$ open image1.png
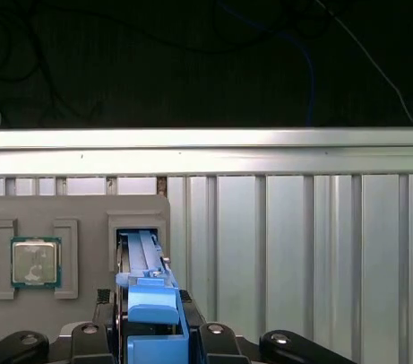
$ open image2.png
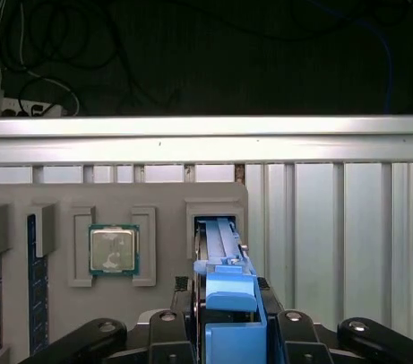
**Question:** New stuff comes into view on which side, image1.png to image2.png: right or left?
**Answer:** left

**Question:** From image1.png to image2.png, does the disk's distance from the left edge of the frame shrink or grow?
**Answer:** grow

